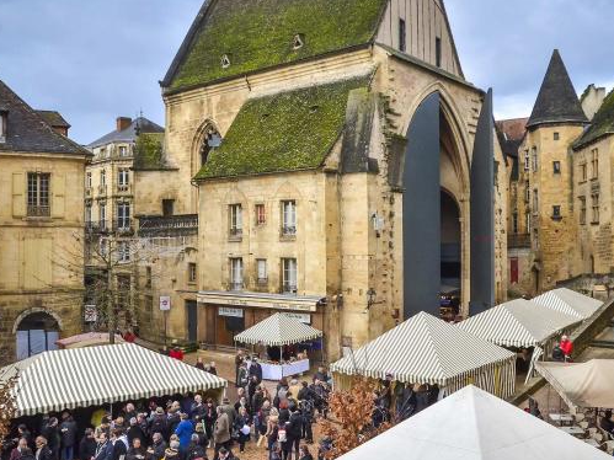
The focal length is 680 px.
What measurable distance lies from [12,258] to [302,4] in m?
14.9

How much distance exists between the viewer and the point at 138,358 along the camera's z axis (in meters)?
13.7

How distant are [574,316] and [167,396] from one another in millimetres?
11765

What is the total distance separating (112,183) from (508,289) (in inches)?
1103

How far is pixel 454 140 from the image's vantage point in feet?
92.6

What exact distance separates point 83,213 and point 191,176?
8058 mm

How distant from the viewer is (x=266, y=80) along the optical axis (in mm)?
26946

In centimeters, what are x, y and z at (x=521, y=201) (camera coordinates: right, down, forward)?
(1460, -197, 4581)

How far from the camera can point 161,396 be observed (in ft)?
45.0

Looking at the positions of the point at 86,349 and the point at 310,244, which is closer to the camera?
the point at 86,349

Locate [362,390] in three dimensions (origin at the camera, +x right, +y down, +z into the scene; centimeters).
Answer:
(76, 220, 924)

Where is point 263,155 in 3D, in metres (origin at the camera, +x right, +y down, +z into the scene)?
(-1.53, -2.64, 23.98)

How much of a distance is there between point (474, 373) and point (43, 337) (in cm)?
1471

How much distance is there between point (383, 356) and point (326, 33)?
15.3 metres

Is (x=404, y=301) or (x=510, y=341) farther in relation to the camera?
(x=404, y=301)

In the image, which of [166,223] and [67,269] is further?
[166,223]

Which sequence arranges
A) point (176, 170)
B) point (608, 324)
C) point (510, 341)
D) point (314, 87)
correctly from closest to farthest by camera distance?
point (510, 341), point (608, 324), point (314, 87), point (176, 170)

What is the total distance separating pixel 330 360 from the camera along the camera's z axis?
2178 centimetres

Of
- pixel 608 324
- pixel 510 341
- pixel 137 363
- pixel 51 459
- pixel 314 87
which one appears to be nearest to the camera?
pixel 51 459

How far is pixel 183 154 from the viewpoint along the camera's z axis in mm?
30189

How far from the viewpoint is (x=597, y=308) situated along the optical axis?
69.9 feet

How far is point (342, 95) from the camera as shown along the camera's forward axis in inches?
941

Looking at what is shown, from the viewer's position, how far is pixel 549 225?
118 ft
